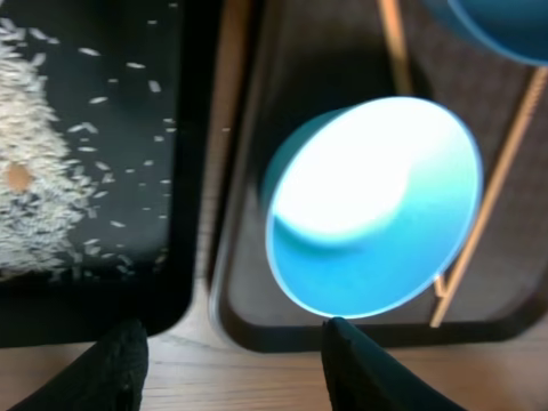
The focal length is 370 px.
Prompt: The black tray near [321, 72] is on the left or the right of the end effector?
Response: right

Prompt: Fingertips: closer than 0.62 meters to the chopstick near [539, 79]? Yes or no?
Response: yes

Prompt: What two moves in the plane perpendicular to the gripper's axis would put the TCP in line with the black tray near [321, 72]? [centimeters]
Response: 5.0 right, 4.9 up

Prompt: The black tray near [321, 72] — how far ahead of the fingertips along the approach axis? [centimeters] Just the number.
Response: 14.2

